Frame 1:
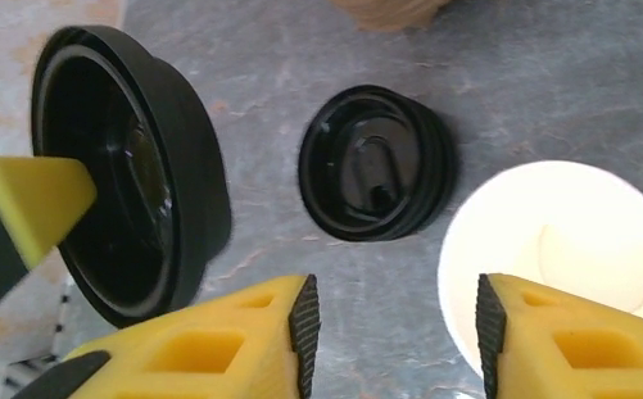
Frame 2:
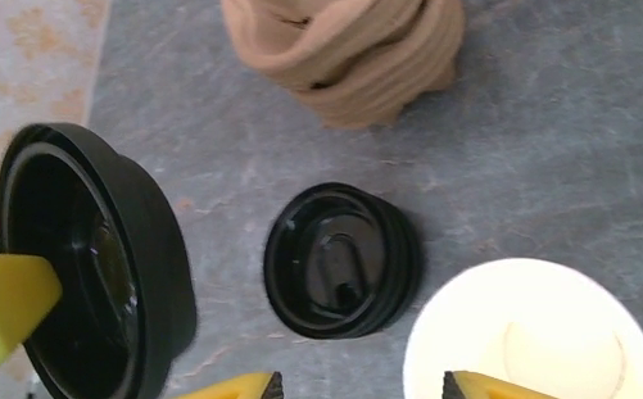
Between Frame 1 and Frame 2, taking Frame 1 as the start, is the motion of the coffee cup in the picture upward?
no

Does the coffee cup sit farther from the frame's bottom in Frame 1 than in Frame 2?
yes

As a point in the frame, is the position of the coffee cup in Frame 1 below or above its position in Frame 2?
above

